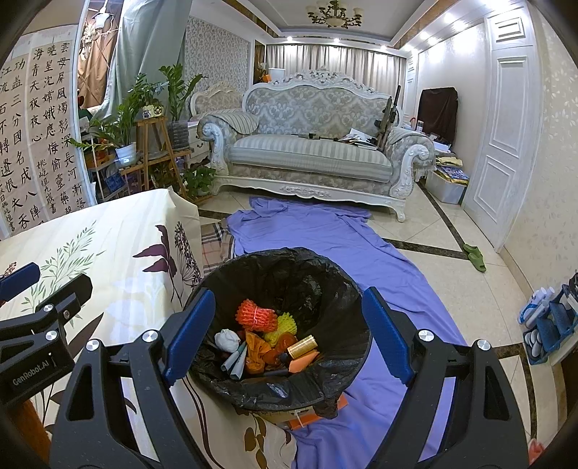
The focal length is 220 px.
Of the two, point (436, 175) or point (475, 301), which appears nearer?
point (475, 301)

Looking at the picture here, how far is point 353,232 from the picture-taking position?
1442 millimetres

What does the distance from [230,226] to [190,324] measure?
1415mm

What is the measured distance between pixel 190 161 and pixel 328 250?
6.755 ft

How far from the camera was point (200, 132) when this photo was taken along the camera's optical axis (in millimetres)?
1609

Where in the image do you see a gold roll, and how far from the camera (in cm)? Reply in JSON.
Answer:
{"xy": [302, 346], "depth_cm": 33.6}

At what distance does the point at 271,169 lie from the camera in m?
1.650

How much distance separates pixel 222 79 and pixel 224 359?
4.290 m

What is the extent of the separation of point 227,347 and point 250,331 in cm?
5.4

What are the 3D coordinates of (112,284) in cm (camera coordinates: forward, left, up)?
(21.5, 22.8, -6.6)

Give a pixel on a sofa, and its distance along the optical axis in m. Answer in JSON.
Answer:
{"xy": [311, 155], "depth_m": 1.513}

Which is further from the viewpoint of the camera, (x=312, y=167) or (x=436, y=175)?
(x=436, y=175)

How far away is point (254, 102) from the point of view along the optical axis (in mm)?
2015

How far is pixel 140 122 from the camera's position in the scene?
1041 mm

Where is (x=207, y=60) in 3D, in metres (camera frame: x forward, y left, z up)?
(2.592, 1.307, 2.772)

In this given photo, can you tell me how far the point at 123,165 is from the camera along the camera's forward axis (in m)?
1.092

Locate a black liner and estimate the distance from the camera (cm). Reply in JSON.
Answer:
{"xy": [289, 274], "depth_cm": 40.4}

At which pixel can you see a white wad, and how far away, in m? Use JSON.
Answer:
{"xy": [227, 339], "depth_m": 0.333}

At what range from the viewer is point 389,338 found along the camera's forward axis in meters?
0.077

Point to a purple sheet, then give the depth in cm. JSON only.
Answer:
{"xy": [325, 238], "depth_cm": 137.6}

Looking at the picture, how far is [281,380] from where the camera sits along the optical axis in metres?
0.234

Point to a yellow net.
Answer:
(284, 323)

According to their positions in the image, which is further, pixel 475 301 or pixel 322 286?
pixel 475 301
